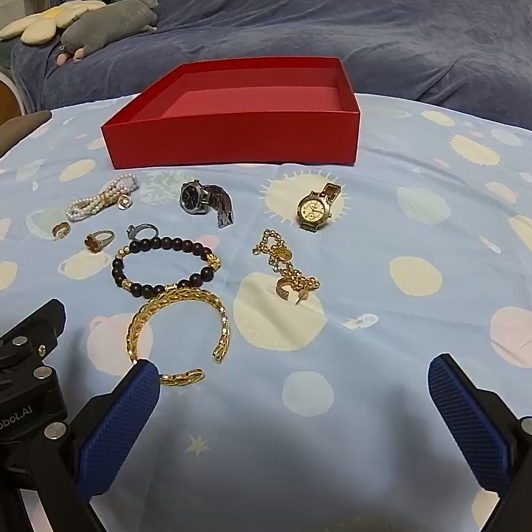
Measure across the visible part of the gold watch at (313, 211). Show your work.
Physical size ~ 3.1 cm
Endpoints: (306, 230), (323, 189)
Apparent size = sqrt((323 - 306)**2 + (230 - 189)**2) = 44 px
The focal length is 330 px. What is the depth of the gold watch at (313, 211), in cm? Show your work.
Distance from the camera = focal length * physical size / apparent size = 330 * 3.1 / 44 = 23.2 cm
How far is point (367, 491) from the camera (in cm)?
11.2
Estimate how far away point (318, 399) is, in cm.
14.4
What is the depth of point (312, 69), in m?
0.421
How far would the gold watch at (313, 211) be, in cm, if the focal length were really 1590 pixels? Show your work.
Distance from the camera = focal length * physical size / apparent size = 1590 * 3.1 / 44 = 112.0 cm
